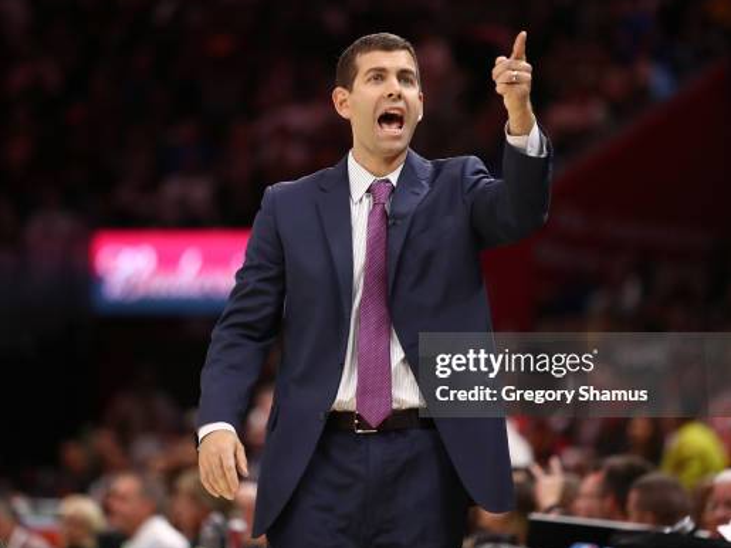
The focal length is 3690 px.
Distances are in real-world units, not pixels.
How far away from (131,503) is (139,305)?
10.8m

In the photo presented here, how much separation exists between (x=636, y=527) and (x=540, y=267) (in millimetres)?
16137

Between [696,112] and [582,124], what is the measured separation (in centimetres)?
107

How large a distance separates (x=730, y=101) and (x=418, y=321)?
75.7 feet

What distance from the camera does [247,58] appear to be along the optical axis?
3493cm

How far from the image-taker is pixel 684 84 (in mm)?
30958

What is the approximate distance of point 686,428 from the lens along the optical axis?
1646 centimetres

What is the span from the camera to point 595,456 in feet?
53.4

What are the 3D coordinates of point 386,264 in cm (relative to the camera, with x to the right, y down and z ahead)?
(5, -2, 842)

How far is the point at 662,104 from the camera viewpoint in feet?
99.5

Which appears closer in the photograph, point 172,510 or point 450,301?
point 450,301

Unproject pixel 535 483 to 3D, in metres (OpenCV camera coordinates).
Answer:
(0.66, 0.81, 14.22)

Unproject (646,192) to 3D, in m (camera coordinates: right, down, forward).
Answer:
(2.31, -0.67, 30.30)

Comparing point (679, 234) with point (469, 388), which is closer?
point (469, 388)

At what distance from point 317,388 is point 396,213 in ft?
1.56

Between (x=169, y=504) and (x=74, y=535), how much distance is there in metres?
0.54

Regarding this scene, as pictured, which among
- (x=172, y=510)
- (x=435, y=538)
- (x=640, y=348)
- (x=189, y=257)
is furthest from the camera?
(x=189, y=257)

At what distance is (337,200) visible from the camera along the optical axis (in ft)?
28.4

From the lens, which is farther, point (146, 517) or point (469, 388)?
point (146, 517)

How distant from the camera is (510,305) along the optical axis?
27.5 m

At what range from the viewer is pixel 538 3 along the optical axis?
107 ft

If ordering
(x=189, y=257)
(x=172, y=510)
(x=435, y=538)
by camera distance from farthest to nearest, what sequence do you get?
(x=189, y=257)
(x=172, y=510)
(x=435, y=538)

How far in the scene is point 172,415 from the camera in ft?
93.4
